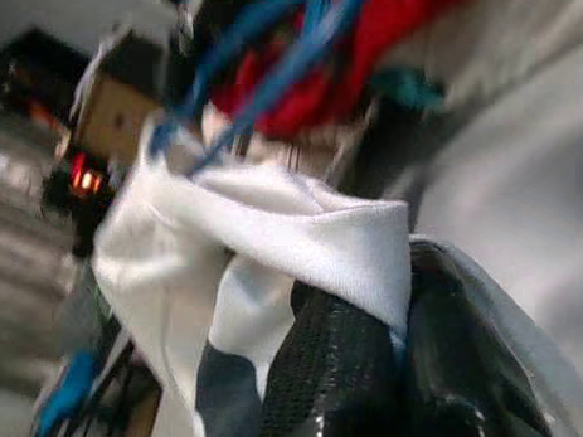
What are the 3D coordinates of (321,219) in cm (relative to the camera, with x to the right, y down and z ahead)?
(0.5, 0.0, 7.8)

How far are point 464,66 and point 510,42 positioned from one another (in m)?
0.032

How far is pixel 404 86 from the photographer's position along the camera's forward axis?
328 millimetres

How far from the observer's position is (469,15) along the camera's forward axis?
0.917 ft

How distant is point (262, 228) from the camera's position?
8.8cm

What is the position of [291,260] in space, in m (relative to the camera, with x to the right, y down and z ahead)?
(0.000, 0.006, 0.078)

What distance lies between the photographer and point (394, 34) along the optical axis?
0.310 meters

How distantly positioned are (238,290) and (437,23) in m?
0.246

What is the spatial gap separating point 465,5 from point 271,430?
0.283m

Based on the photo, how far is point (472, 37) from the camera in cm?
27.9

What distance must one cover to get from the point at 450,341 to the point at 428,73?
280 millimetres

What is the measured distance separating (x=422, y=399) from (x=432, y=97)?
0.909 ft

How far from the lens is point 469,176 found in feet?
0.834

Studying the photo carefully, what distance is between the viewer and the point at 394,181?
1.060 feet

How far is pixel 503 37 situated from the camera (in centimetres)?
26.2

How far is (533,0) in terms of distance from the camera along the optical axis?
24.3 cm

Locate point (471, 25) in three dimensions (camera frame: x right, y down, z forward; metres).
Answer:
(0.100, -0.107, 0.279)
